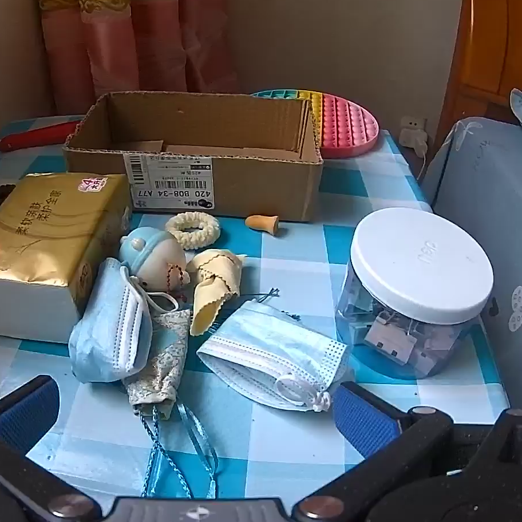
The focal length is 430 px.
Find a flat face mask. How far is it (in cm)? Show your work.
Pixel: (269, 358)
Opposite edges: (252, 400), (295, 319)
Size in the image = √((295 − 252)² + (400 − 319)²) = 92 px
Actual size ≈ 5.6 cm
Depth = focal length × actual size / size in the image = 430 × 5.6 / 92 = 26.2 cm
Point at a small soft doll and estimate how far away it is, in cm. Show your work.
Pixel: (155, 258)
Opposite edges: (132, 231), (180, 291)
Size in the image = √((180 − 132)² + (291 − 231)²) = 77 px
Actual size ≈ 5.5 cm
Depth = focal length × actual size / size in the image = 430 × 5.5 / 77 = 30.7 cm
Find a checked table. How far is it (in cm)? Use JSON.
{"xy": [269, 258], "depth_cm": 34.4}
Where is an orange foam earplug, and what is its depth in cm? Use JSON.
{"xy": [263, 224], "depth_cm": 36.3}
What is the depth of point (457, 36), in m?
0.83
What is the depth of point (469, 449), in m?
0.08
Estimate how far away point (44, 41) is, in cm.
62.1
